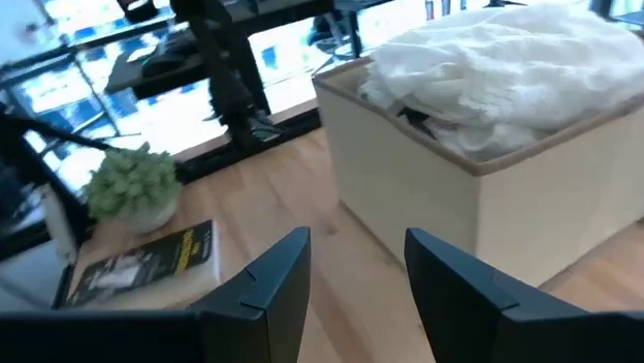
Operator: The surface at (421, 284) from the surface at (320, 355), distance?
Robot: 30.8 centimetres.
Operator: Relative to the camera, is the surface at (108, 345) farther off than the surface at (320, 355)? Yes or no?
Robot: No.
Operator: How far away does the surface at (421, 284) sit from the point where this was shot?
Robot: 9.0 centimetres.
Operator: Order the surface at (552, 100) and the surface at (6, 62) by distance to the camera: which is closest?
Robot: The surface at (552, 100).
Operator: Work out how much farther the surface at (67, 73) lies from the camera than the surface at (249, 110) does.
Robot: 238.4 centimetres.
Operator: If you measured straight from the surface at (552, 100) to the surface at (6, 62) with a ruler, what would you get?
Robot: 377.8 centimetres.
